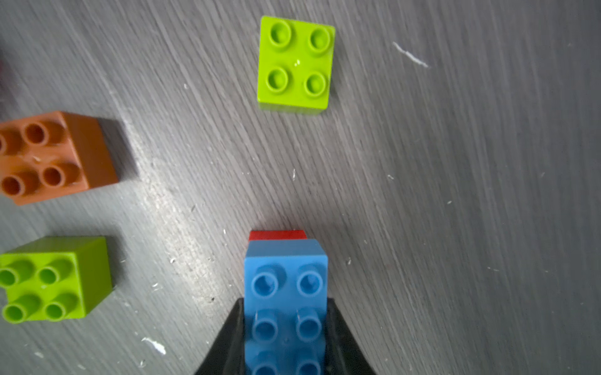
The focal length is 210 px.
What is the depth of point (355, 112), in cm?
11.4
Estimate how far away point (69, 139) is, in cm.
8.7
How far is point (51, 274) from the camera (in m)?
0.096
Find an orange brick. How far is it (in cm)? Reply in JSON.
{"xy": [55, 158], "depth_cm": 8.8}
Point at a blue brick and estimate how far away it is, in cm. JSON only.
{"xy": [285, 266], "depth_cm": 7.6}
